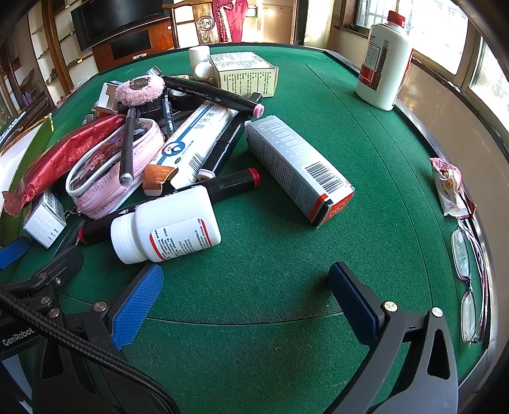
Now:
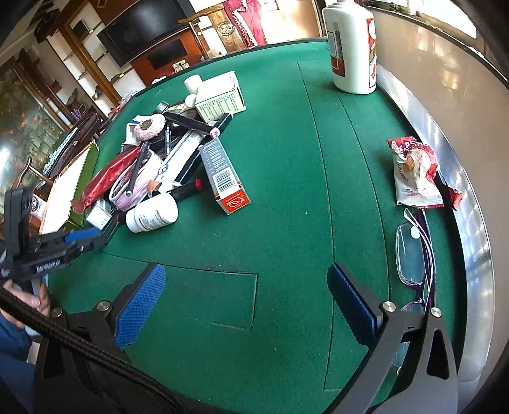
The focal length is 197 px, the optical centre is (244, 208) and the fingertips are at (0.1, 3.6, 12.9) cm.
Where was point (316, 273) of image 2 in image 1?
[419, 286]
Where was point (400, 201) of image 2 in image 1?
[448, 213]
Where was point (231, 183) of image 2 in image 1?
[338, 182]
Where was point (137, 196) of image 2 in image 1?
[122, 190]
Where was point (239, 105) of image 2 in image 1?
[270, 89]
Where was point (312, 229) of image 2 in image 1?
[406, 240]
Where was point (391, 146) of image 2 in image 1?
[432, 164]
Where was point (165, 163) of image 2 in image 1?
[176, 140]
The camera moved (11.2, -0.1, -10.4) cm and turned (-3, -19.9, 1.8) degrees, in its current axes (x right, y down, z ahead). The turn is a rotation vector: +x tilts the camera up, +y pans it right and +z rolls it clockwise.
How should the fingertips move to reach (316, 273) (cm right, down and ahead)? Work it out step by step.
Same point in image 1: (419, 286)
Lens distortion: too large to triangulate
Depth by eye ≈ 15.7 cm
Right of the camera ≈ 6.2 cm
Down from the camera ≈ 5.6 cm
Offset = (right, down, depth) - fingertips = (6.2, 5.6, 15.7) - (0.1, 3.6, 12.9) = (6.1, 2.0, 2.8) cm
Between the fingers? no
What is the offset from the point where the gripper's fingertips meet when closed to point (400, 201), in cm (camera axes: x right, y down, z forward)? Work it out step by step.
Same point in image 1: (448, 213)
Lens distortion: too large to triangulate
Depth by eye ≈ 15.0 cm
Right of the camera ≈ 15.6 cm
Down from the camera ≈ -0.7 cm
Offset = (right, down, depth) - fingertips = (15.6, -0.7, 15.0) - (0.1, 3.6, 12.9) = (15.5, -4.3, 2.1) cm
Between the fingers? no
